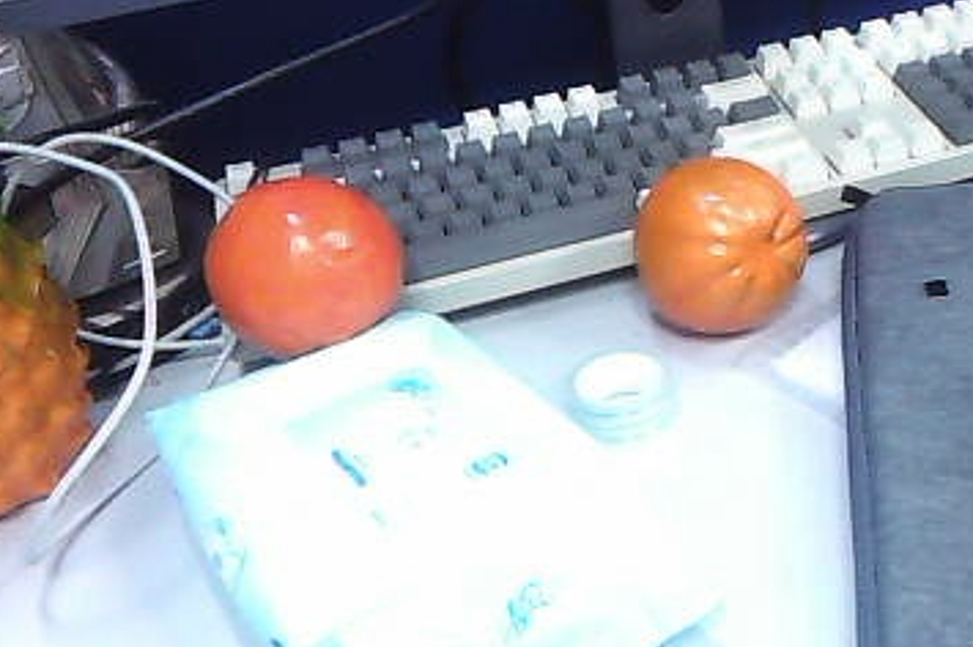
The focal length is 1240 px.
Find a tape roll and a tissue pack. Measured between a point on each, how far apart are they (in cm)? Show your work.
Tape roll: pixel (623, 393), depth ≈ 49.8 cm
Tissue pack: pixel (437, 533), depth ≈ 39.6 cm
Difference across the image ≈ 6.7 cm
Depth difference = 49.8 − 39.6 = 10.2 cm
Total distance = √(difference across the image² + depth difference²) = √(6.7² + 10.2²) = 12.2 cm
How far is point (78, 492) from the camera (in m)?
0.502
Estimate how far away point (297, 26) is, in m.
0.668
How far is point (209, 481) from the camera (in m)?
0.440
